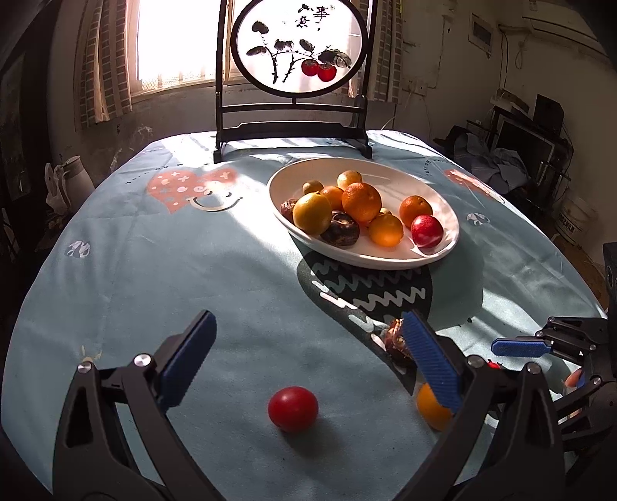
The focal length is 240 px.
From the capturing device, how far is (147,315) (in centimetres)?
16.9

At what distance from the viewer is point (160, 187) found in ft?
1.058

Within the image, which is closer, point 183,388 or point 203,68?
point 183,388

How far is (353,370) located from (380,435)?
5.5 centimetres

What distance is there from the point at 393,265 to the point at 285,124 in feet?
1.463

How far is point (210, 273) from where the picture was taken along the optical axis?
0.707ft

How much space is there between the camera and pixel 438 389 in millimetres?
67

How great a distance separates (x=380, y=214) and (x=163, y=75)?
3.801 feet

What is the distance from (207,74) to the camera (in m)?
0.804

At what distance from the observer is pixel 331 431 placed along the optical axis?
0.390ft

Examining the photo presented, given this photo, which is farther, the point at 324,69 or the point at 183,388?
the point at 324,69

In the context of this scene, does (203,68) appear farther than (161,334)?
Yes

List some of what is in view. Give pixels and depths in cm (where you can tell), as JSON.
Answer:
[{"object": "dark brown fruit", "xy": [395, 340], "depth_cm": 16.1}, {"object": "white oval plate", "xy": [385, 260], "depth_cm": 20.0}, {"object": "blue patterned tablecloth", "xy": [155, 269], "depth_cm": 20.7}, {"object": "orange fruit", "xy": [430, 411], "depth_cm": 11.2}, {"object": "small red fruit", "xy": [292, 409], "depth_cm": 11.2}, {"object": "white jug", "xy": [75, 173]}]

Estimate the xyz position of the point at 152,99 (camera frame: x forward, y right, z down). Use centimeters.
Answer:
(78.0, -74.1, -68.8)

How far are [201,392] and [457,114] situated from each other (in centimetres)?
173.4

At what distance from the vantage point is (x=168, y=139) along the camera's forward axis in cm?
57.7

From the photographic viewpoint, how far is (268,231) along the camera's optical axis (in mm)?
272

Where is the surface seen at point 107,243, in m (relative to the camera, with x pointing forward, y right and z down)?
(0.220, -0.254, -0.002)
